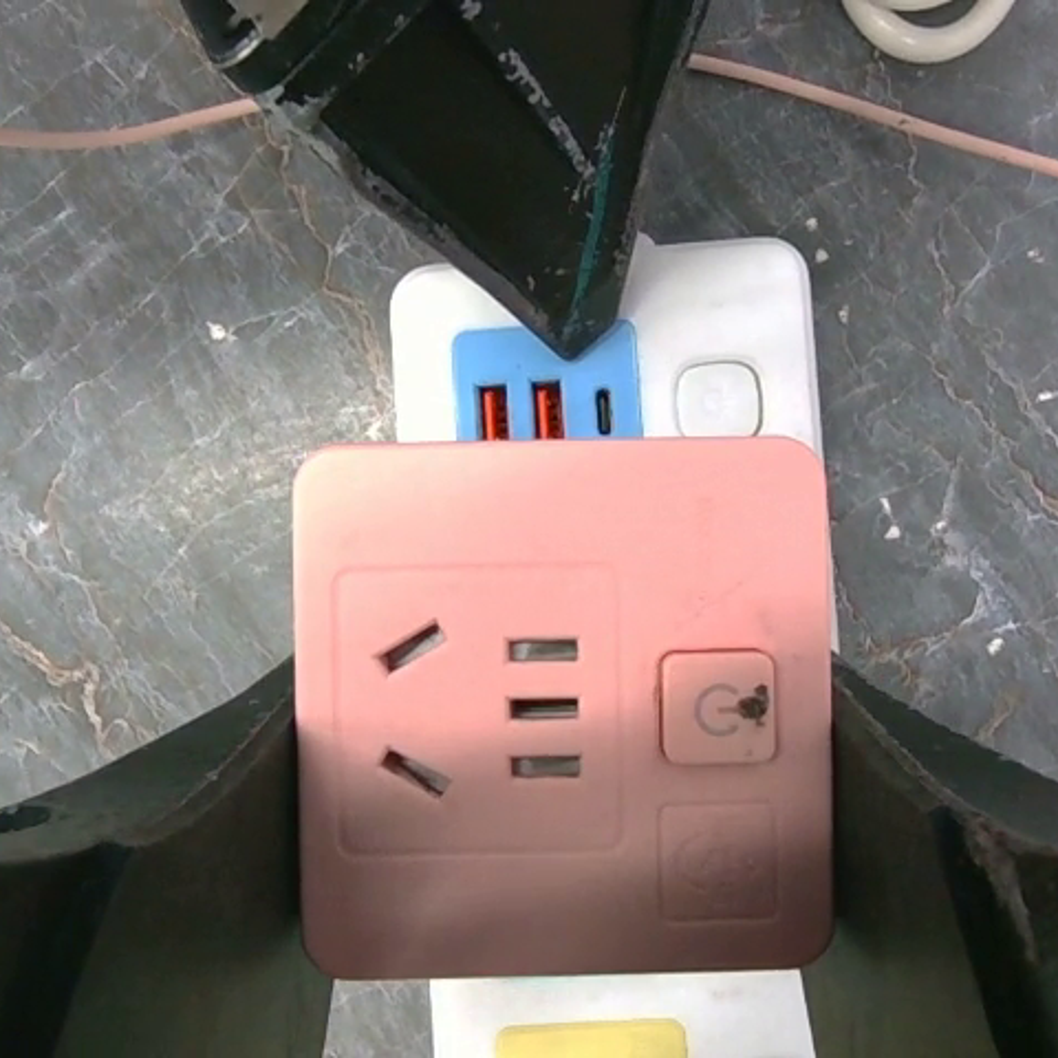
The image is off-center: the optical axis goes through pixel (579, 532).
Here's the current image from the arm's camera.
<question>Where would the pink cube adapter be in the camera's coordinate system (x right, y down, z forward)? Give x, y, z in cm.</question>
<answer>[-0.2, 0.8, 10.3]</answer>
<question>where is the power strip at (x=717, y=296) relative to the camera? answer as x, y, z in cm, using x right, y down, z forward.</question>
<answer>[2.5, -4.3, 17.4]</answer>
